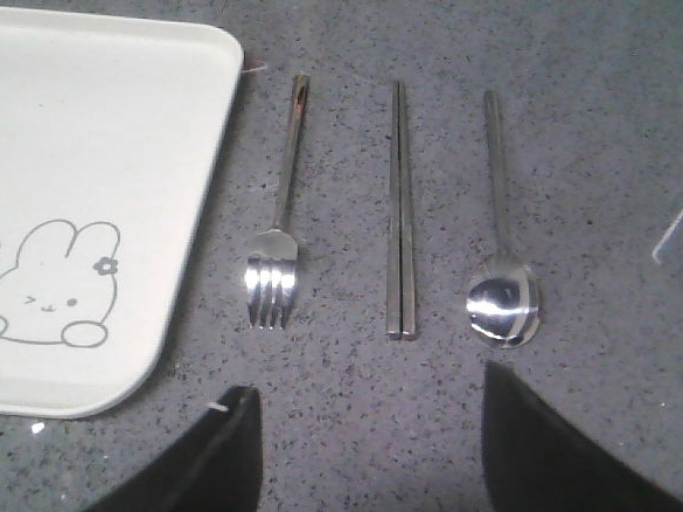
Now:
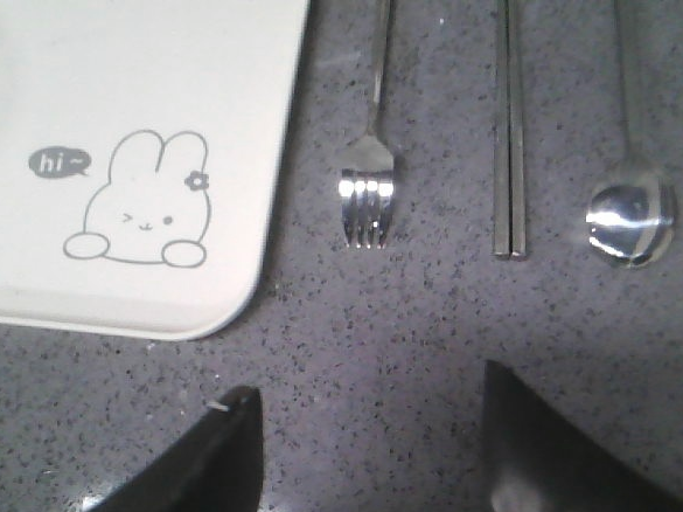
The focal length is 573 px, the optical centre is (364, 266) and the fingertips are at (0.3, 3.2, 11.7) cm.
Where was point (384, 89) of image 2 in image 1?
[291, 192]
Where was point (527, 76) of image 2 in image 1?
[416, 187]
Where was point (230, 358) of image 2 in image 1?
[122, 437]
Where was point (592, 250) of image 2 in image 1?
[473, 332]
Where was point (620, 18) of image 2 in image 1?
[491, 145]
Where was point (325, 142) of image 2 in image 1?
[235, 234]
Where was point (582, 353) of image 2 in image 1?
[466, 424]
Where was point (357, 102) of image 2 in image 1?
[267, 202]
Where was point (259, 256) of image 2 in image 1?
[161, 336]
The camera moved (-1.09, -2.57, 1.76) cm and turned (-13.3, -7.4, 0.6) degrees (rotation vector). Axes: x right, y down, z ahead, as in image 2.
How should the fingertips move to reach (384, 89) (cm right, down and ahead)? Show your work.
Match in image 1: (291, 192)
Lens distortion: small
Without the rotation = (291, 192) rotated by (13.3, 7.4, -0.6) degrees = (362, 51)
Parallax in y = 51 - 89 = -38 px
Pixels from centre = 51 - 266 = -215 px
Depth = (focal length · move down - pixels from centre · move ahead) / parallax = (573 · (-2.57) - (-215) · 1.76) / (-38) = (-1472.61 - (-378.4)) / (-38) = -1094.21 / (-38) = 28.8 cm
Right of the camera = (x - centre x) · depth / focal length = (384 - 364) · 28.8 / 573 = 1.0 cm
Down from the camera = (y - centre y) · depth / focal length = (89 - 266) · 28.8 / 573 = -8.9 cm
Offset = (right, down, depth) - fingertips = (1.0, -8.9, 28.8) - (0.3, 3.2, 11.7) = (0.7, -12.1, 17.1) cm
Between the fingers? no
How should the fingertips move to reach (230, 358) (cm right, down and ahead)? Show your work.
Match in image 1: (122, 437)
Lens distortion: small
Without the rotation = (122, 437) rotated by (13.3, 7.4, -0.6) degrees = (214, 297)
Parallax in y = 297 - 358 = -61 px
Pixels from centre = 297 - 266 = 31 px
Depth = (focal length · move down - pixels from centre · move ahead) / parallax = (573 · (-2.57) - 31 · 1.76) / (-61) = (-1472.61 - 54.56) / (-61) = -1527.17 / (-61) = 25.0 cm
Right of the camera = (x - centre x) · depth / focal length = (230 - 364) · 25.0 / 573 = -5.8 cm
Down from the camera = (y - centre y) · depth / focal length = (358 - 266) · 25.0 / 573 = 4.0 cm
Offset = (right, down, depth) - fingertips = (-5.8, 4.0, 25.0) - (0.3, 3.2, 11.7) = (-6.1, 0.8, 13.3) cm
Between the fingers? no
